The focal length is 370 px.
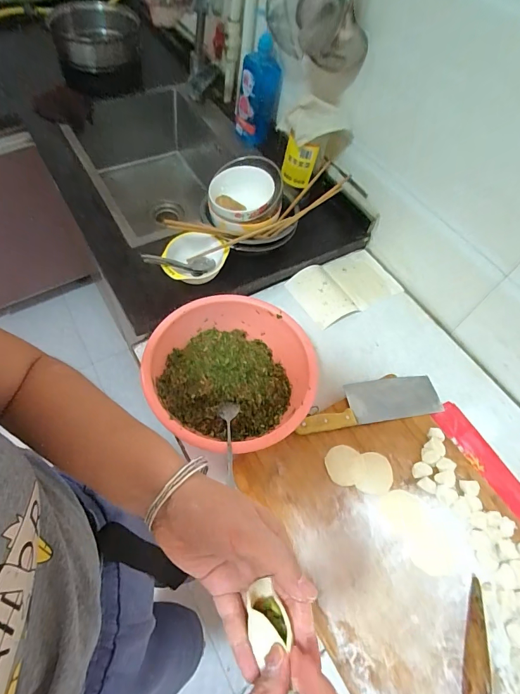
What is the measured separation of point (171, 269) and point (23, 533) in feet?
1.80

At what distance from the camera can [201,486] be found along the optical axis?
0.24 metres

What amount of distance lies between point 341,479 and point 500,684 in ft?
1.05

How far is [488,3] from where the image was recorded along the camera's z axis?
59.9cm

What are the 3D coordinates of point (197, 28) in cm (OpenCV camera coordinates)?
(-17.4, -86.1, 105.3)

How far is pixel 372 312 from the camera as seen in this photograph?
0.82 metres

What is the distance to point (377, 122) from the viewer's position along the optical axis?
30.80 inches

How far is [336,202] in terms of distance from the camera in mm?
897

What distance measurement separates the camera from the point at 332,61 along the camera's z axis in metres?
0.73

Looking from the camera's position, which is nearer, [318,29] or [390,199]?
[318,29]

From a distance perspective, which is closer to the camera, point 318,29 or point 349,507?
point 349,507

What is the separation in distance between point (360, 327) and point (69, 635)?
2.276ft

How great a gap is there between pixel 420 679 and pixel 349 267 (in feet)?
2.48

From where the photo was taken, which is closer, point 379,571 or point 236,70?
point 379,571

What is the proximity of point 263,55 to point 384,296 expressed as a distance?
589 mm

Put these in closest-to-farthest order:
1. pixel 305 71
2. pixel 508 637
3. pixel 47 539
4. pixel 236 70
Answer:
1. pixel 47 539
2. pixel 508 637
3. pixel 305 71
4. pixel 236 70

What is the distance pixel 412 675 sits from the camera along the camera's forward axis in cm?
49.2

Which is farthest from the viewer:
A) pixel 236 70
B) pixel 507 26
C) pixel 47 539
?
pixel 236 70

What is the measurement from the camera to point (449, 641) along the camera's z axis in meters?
0.52

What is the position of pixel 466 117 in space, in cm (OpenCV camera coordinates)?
(39.9, -44.4, 78.5)

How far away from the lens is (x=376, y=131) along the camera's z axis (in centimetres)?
79.8

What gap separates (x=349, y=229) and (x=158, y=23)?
796 mm

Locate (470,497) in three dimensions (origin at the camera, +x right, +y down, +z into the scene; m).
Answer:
(0.336, 0.244, 0.611)
